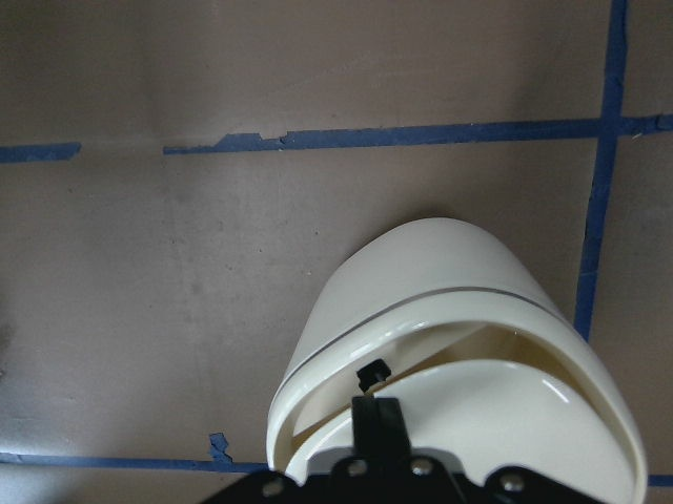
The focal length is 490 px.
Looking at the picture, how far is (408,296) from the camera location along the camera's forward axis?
7.11 inches

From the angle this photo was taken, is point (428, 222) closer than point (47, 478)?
Yes

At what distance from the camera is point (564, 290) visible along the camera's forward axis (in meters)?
0.291

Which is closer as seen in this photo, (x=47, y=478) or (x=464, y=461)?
(x=464, y=461)

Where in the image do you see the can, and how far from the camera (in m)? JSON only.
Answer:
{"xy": [422, 261], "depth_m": 0.209}

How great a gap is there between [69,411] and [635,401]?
1.302 feet

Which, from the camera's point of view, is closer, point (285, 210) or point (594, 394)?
point (594, 394)

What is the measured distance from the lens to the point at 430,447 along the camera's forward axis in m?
0.171

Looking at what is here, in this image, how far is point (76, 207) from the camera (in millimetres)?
309

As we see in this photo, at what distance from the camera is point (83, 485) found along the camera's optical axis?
0.392m

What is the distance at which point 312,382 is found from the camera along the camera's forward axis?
178 millimetres

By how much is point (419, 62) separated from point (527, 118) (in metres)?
0.065

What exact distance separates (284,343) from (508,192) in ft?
0.556

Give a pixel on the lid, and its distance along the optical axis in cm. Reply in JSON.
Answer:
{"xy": [484, 405], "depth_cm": 16.9}

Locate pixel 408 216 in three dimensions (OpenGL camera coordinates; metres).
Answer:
(0.041, 0.021, -0.287)

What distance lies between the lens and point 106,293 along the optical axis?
328 millimetres

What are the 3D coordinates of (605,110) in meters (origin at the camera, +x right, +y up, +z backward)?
(0.139, 0.074, -0.255)

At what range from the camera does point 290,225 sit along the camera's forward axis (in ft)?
0.972

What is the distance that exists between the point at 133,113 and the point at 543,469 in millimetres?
273
